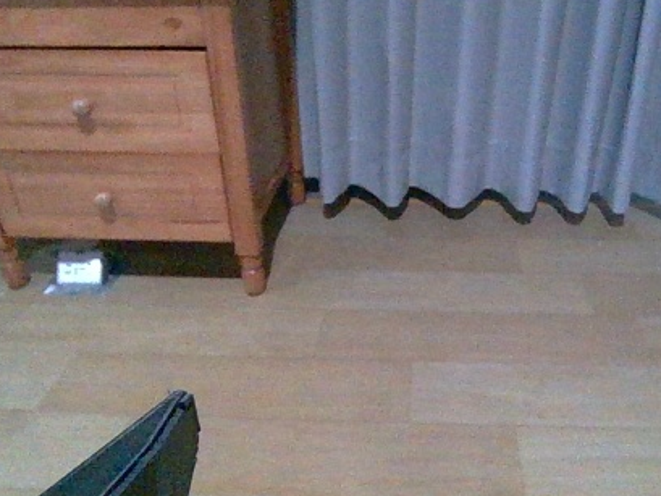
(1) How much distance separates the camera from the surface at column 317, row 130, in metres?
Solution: The camera is 1.253 metres from the surface at column 317, row 130.
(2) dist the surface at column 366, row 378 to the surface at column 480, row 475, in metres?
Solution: About 0.232 metres apart.
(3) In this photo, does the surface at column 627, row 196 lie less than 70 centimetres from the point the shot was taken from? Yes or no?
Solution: no
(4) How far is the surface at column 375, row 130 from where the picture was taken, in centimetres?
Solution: Approximately 122.4 centimetres.
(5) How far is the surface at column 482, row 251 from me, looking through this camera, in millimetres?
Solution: 1205 millimetres, roughly.
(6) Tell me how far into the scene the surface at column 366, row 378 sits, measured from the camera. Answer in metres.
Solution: That's 0.923 metres.
